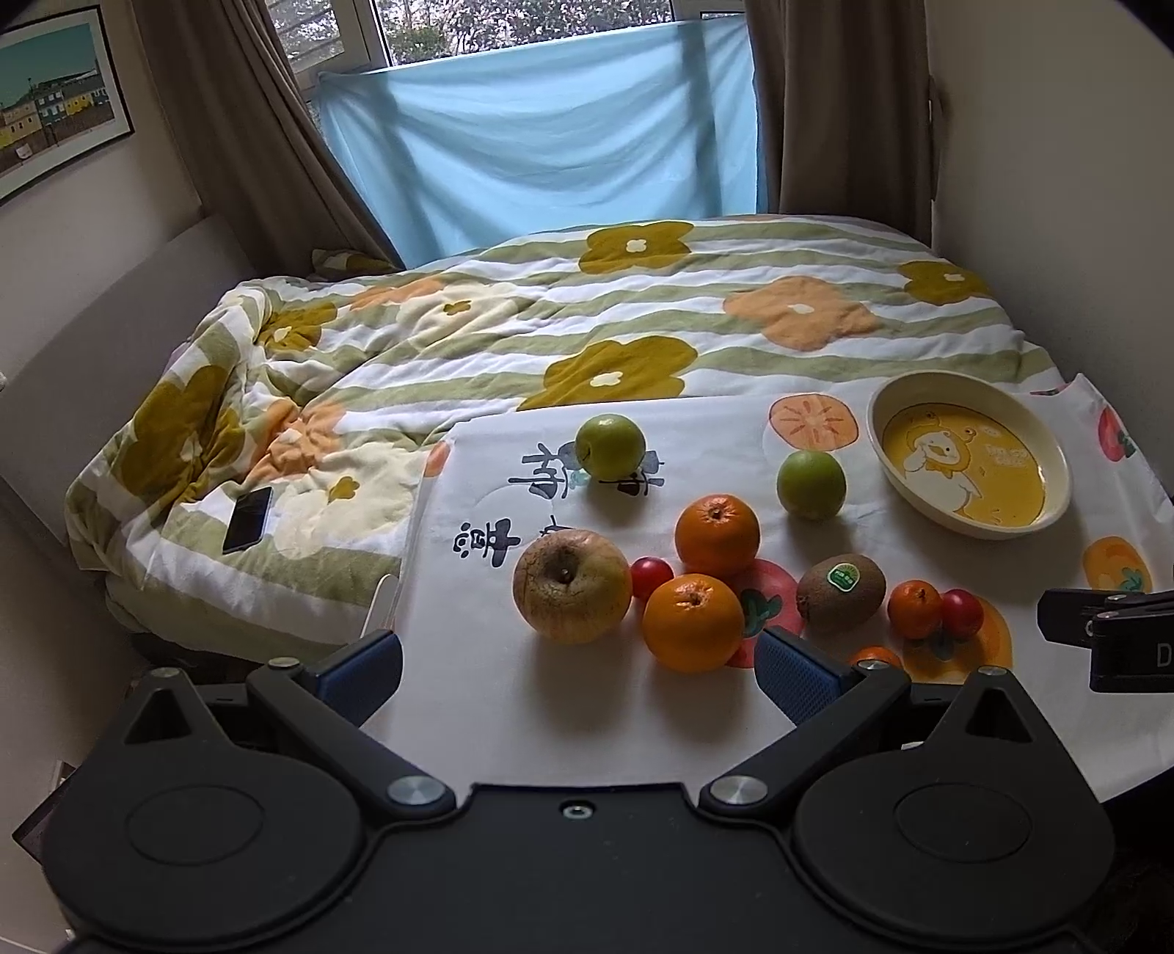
Q: Which side of the kiwi do I nudge, left or right, so it ends up closer to the middle of the image?
A: right
Q: Would the kiwi have to move leftward in the picture to reach its centre?
A: yes
